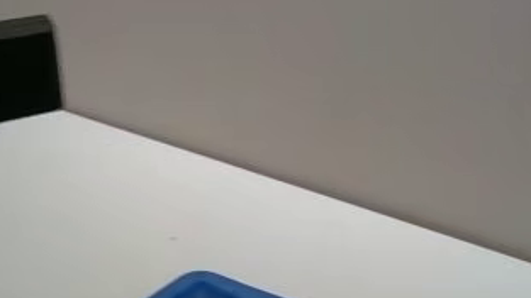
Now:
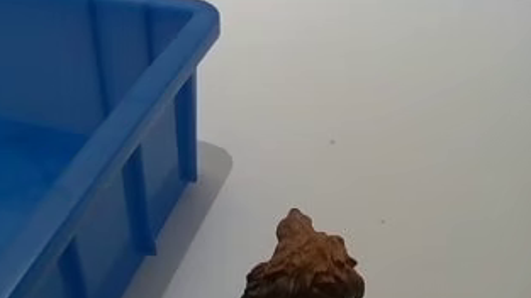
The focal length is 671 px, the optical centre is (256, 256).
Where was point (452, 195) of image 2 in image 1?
out of view
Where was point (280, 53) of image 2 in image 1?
out of view
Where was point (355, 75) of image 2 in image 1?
out of view
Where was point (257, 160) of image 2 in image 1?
out of view
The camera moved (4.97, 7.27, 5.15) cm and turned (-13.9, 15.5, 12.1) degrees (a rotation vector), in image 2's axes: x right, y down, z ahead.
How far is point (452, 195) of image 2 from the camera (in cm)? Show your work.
Same point in image 1: out of view, so can't triangulate
Depth ≈ 29.8 cm
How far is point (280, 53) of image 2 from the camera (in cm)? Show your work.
Same point in image 1: out of view, so can't triangulate
Depth ≈ 37.8 cm
